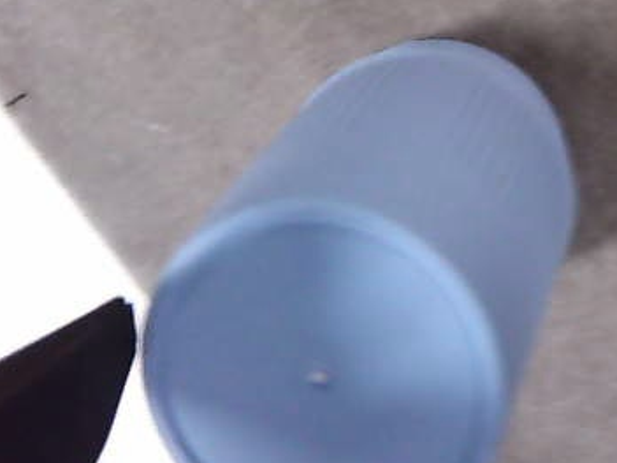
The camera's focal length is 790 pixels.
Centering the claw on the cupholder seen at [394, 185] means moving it 1 centimeter left and 2 centimeters up.
